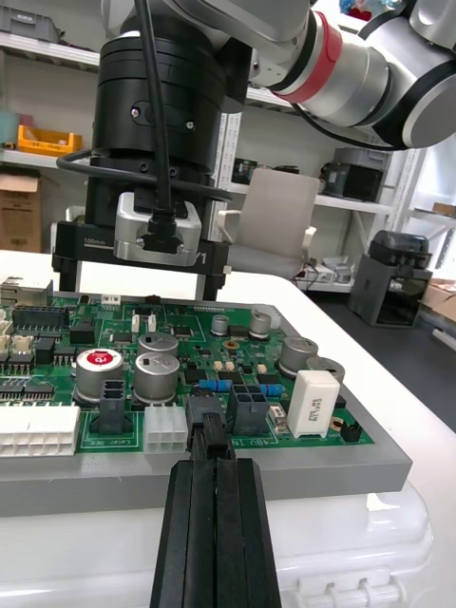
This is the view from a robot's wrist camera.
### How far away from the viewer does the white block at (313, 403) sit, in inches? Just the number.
5.5

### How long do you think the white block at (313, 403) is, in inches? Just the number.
1.0

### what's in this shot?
A gripper's dark fingers reach toward a green circuit board in a grey holder on a white table, with a robot arm and storage shelves behind.

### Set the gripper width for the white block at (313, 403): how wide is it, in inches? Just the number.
0.6

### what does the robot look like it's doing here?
It seems to be handling or plugging in a dark connector at the edge of a circuit board.

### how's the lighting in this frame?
bright, slightly overexposed at right

